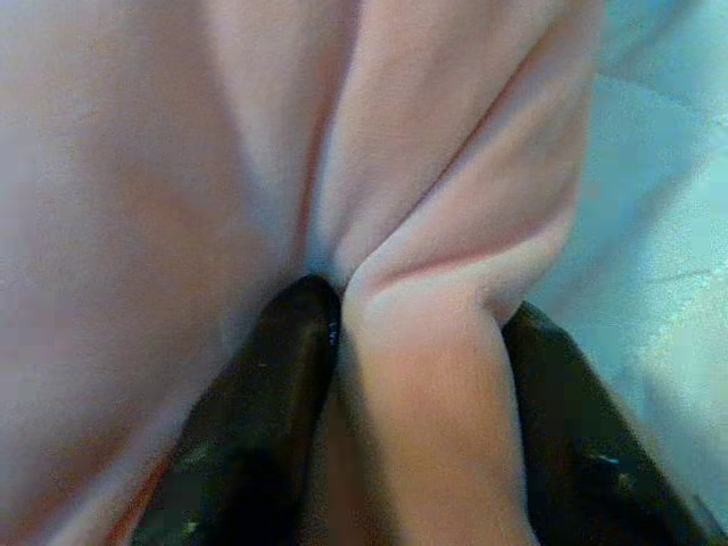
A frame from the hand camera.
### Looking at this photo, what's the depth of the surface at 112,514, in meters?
0.070 meters.

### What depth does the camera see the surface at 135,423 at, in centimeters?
7.4 centimeters.

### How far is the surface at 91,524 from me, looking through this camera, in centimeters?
6.9 centimeters.

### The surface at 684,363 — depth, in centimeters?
9.8 centimeters.

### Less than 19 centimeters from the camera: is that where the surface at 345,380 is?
Yes.

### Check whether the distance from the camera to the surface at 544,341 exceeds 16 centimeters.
No.

